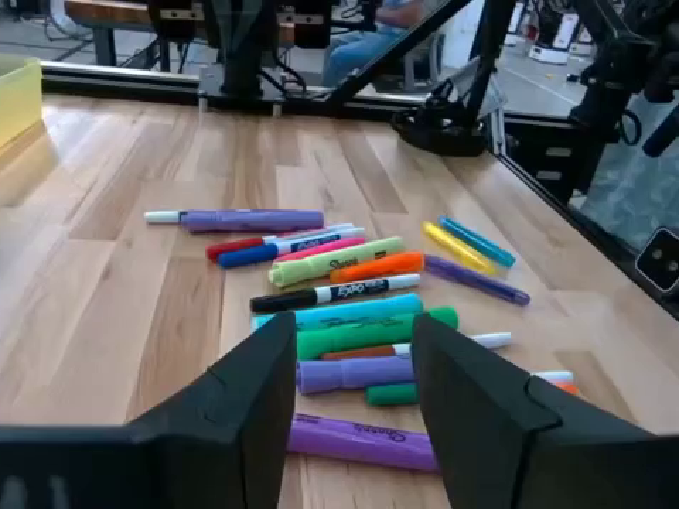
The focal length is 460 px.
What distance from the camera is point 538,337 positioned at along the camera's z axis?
1.118ft

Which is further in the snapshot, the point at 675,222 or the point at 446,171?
the point at 675,222

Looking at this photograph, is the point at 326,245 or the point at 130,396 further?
the point at 326,245

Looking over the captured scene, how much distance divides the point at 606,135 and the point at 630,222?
2298 millimetres

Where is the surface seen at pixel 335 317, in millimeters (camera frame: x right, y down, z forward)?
(-3, 42, 305)

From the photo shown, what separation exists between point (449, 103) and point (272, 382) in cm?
70.1

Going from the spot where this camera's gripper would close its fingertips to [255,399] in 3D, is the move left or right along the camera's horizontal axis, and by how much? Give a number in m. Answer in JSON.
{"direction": "left", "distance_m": 0.017}

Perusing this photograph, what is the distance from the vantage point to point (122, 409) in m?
0.24

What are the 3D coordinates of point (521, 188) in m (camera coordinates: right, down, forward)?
(0.229, -0.083, 0.589)

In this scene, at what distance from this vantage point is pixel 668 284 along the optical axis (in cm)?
39.4

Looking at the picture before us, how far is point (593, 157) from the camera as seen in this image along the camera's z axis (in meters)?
0.86

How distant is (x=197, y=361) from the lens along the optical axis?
274 millimetres

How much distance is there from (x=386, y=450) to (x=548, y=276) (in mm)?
259

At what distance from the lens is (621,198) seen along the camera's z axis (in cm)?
282.0

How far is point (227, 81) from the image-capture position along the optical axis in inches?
26.76

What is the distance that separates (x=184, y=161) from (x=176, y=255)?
7.50 inches

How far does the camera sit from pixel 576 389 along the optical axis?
0.987ft

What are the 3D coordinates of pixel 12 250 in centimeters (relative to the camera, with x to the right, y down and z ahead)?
(-25.0, -0.3, 33.6)

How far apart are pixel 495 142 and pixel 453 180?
0.17m

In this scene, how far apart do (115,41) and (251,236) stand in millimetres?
1734

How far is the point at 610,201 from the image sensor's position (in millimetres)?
2898

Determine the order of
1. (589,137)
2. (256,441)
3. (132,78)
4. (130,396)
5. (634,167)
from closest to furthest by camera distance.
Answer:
(256,441) → (130,396) → (132,78) → (589,137) → (634,167)

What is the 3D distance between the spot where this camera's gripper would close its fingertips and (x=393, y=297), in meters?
0.22

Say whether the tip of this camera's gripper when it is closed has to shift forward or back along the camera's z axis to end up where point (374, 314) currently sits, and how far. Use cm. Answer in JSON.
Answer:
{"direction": "forward", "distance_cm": 20.6}

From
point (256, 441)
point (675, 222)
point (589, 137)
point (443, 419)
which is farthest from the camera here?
point (675, 222)

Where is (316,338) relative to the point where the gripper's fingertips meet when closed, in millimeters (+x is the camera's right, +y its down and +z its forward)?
(-20, 32, 176)
